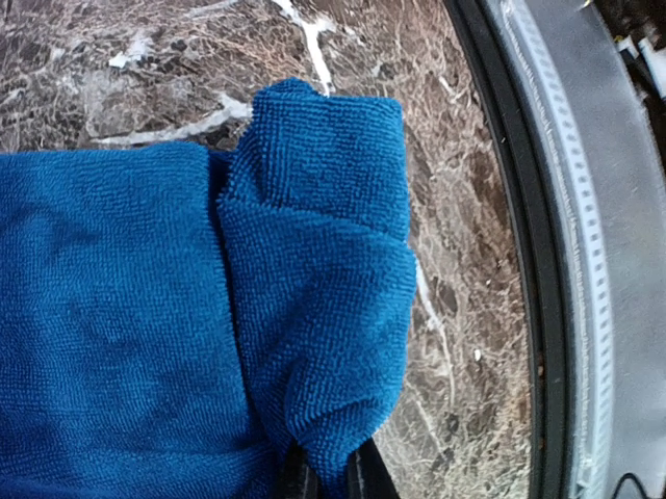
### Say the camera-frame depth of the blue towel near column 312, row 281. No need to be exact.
Approximately 8 centimeters

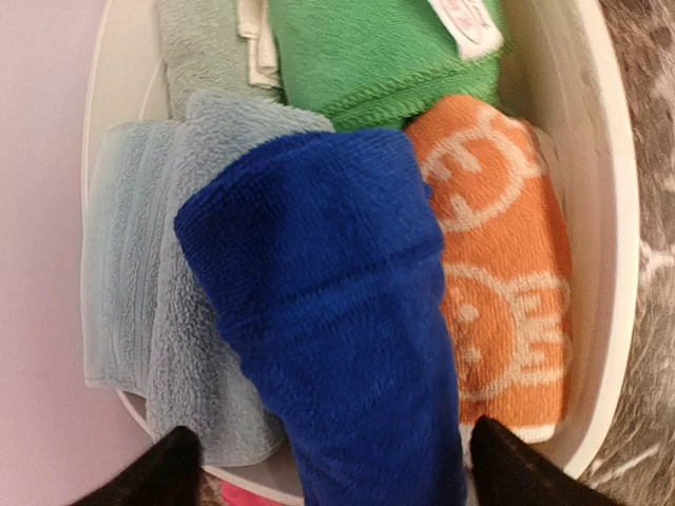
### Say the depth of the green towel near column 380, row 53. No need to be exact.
Approximately 12 centimeters

